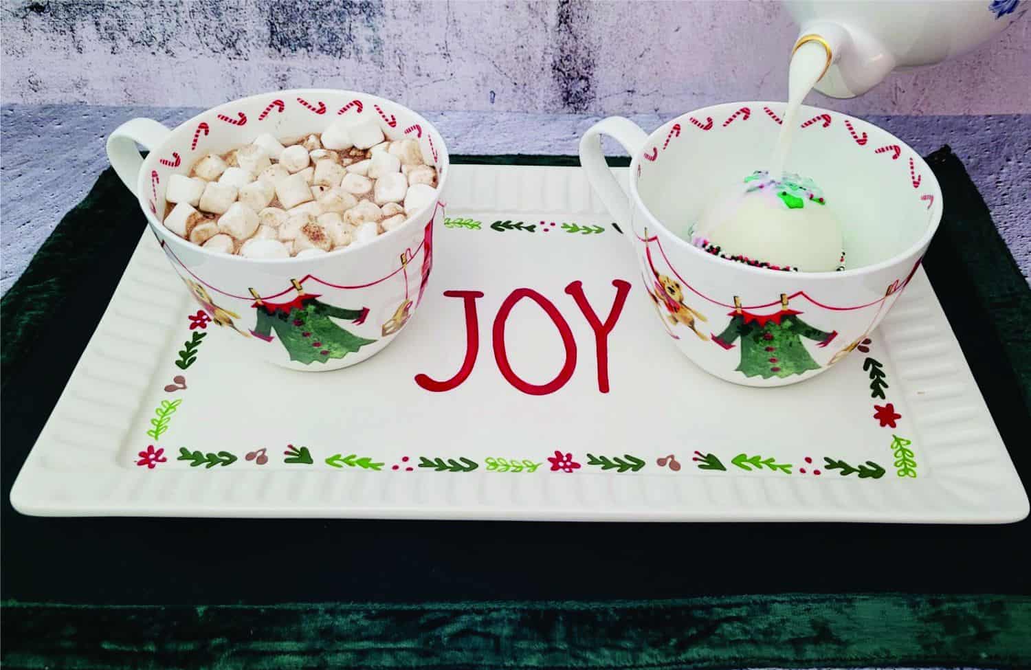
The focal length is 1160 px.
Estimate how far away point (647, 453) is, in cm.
44.0
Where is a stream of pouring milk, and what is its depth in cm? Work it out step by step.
Location: (796, 95)
Opposite edges: (772, 177), (814, 42)
Apparent span = √((814 - 772)² + (177 - 42)²) = 141 px
Actual span ≈ 5.6 cm
Depth = focal length × actual span / apparent span = 1160 × 5.6 / 141 = 46.1 cm
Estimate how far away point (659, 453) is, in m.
0.44
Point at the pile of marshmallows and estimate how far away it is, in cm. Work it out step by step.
Location: (300, 194)
Opposite edges: (166, 214), (436, 173)
Apparent span = √((436 - 166)² + (214 - 173)²) = 273 px
Actual span ≈ 10.7 cm
Depth = focal length × actual span / apparent span = 1160 × 10.7 / 273 = 45.5 cm
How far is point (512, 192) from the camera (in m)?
0.56
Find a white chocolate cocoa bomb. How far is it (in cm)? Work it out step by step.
Location: (772, 225)
Opposite edges: (701, 216), (840, 234)
Apparent span = √((840 - 701)² + (234 - 216)²) = 140 px
Actual span ≈ 5.6 cm
Depth = focal length × actual span / apparent span = 1160 × 5.6 / 140 = 46.4 cm
